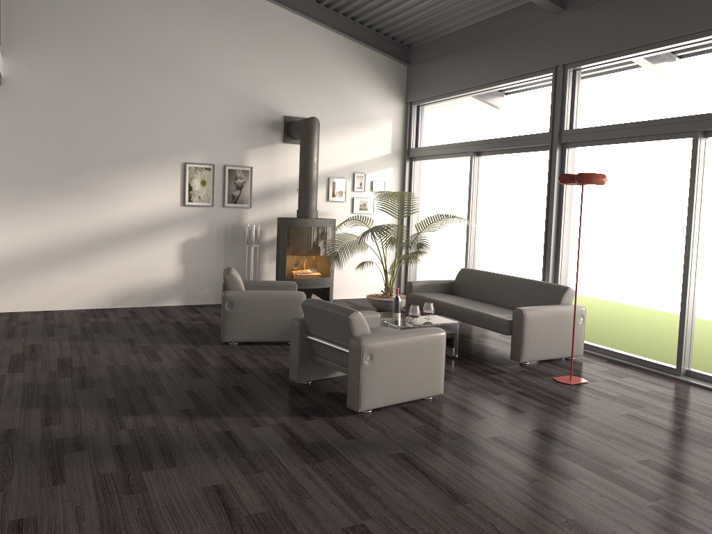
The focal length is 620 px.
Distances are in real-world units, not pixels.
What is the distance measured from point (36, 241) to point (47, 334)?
64.9 inches

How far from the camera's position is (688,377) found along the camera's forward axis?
5.55 meters

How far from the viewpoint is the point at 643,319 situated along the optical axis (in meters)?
8.64

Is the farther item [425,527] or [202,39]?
[202,39]

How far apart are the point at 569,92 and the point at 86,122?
577 cm

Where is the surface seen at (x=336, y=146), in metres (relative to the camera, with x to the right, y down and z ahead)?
(-0.30, -1.44, 9.19)

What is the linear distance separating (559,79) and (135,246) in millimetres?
5578

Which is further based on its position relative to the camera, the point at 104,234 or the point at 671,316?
the point at 671,316

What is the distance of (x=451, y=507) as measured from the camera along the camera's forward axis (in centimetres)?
301

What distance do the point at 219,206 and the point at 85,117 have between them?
200 cm

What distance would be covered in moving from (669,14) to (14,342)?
6858mm

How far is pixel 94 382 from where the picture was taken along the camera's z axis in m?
4.80

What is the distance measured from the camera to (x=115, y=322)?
23.1 feet

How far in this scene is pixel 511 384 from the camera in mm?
5181

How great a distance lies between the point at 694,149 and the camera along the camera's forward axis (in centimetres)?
546

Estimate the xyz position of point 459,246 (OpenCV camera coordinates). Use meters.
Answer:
(1.75, 0.06, 10.35)

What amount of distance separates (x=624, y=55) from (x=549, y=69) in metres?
1.01

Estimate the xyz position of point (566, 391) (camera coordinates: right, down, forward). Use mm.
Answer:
(1715, 1212, 5024)

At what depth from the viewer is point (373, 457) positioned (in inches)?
140

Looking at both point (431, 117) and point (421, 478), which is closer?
point (421, 478)

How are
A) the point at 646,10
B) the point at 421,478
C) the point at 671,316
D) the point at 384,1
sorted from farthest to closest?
the point at 671,316, the point at 384,1, the point at 646,10, the point at 421,478

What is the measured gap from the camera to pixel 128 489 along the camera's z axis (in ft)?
10.1

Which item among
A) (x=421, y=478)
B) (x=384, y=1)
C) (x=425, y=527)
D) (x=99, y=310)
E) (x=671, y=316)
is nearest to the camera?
(x=425, y=527)
